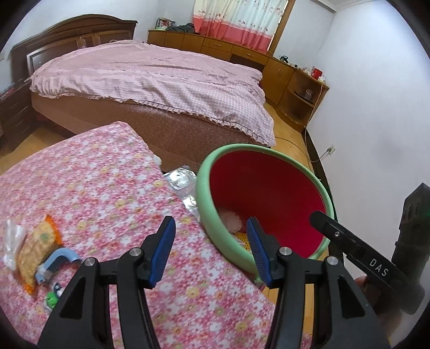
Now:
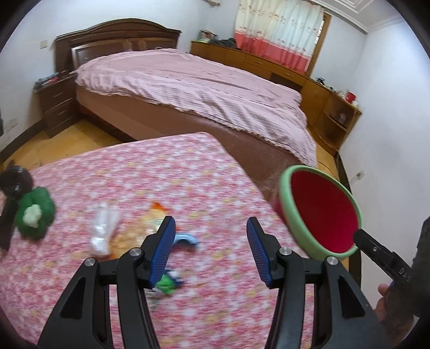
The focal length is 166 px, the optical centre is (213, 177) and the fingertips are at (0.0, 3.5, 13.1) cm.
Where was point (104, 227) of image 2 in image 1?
[9, 244]
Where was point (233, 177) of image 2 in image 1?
[135, 171]
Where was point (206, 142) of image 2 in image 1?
[116, 133]
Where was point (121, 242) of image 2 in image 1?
[22, 258]
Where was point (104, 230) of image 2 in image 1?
[9, 247]
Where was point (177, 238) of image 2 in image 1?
[56, 254]
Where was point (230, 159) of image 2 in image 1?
[141, 148]
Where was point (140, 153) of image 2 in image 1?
[49, 158]
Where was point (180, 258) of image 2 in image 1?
[68, 276]
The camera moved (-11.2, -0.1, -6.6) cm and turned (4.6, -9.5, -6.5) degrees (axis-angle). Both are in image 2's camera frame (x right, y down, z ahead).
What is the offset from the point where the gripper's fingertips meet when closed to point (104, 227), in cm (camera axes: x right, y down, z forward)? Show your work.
In image 1: (9, 244)
Lens distortion: too large to triangulate
Depth by eye: about 16.0 cm
Right of the camera: about -12.9 cm
Down from the camera: about 6.0 cm
From the fingertips = (right, down, depth) - fingertips = (-12.9, 6.0, 16.0) - (0.0, 3.5, 13.1) = (-12.9, 2.5, 2.9) cm
Between the fingers? no
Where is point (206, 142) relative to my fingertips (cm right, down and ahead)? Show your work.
In image 1: (116, 133)
Lens distortion: too large to triangulate
Depth by eye: about 36.3 cm
Right of the camera = (x - centre x) * depth / focal length = (206 - 213) * 36.3 / 166 = -1.5 cm
Down from the camera = (y - centre y) * depth / focal length = (142 - 177) * 36.3 / 166 = -7.7 cm
From the fingertips = (right, down, depth) - fingertips = (-1.5, -7.7, 36.3) - (0.0, 3.5, 13.1) = (-1.5, -11.2, 23.2) cm
Between the fingers? no
